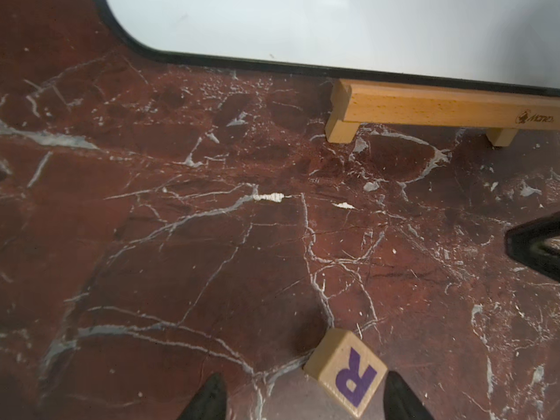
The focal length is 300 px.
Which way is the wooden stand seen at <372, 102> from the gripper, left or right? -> right
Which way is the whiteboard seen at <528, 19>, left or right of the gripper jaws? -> right
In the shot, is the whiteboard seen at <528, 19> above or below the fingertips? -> above
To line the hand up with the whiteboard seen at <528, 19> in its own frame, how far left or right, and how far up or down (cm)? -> right 13.8, then up 10.7
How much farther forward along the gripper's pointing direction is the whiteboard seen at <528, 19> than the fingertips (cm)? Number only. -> 15.0
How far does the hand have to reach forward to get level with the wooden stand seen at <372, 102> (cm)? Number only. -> 11.7
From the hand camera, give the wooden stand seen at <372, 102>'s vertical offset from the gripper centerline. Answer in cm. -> up 6.6
